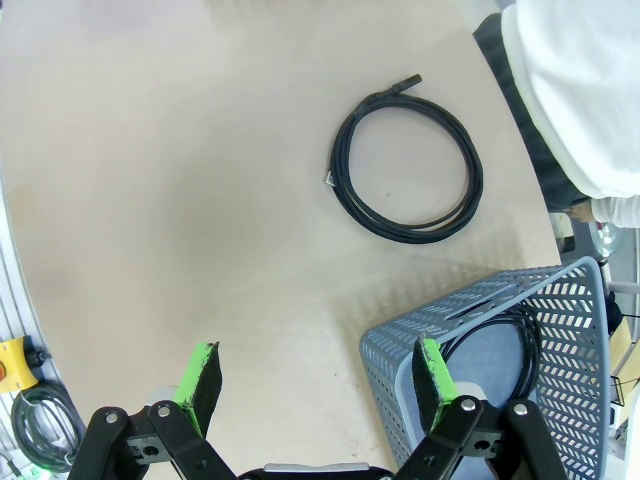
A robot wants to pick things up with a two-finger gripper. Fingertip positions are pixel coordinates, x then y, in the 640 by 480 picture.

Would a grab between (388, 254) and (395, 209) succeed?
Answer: Yes

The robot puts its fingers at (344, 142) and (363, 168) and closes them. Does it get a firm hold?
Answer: No

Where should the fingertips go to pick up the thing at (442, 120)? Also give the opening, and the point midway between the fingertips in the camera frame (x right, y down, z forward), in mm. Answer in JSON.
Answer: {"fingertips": [[415, 123], [432, 98]], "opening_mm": 42, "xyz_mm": [114, -151, 366]}

